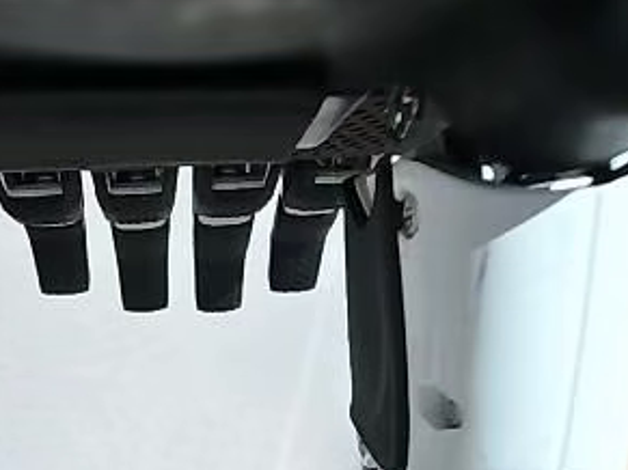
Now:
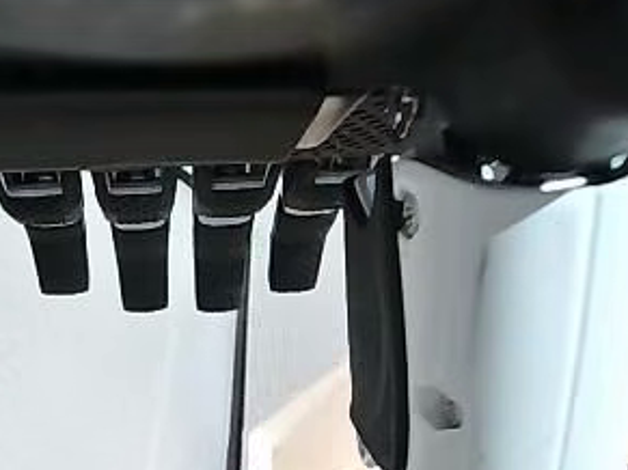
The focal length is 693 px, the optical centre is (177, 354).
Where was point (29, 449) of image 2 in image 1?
[167, 431]
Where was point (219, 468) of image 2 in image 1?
[351, 468]
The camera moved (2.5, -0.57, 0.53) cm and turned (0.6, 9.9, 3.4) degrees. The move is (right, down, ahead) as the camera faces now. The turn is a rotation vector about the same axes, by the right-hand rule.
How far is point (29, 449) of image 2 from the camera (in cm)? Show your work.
Same point in image 1: (167, 431)
Lens distortion: small
Corrected for the turn = (167, 431) rotated by (-0.6, -9.9, -3.4) degrees = (51, 444)
Disparity in x = 51 - 29 = 22 px
Pixels from centre = 51 - 177 = -126 px
Depth = (focal length × move right - pixels from centre × move ahead) / disparity = (693 × 2.5 - (-126) × 0.53) / 22 = (1732.5 - (-66.78)) / 22 = 1799.28 / 22 = 81.8 cm
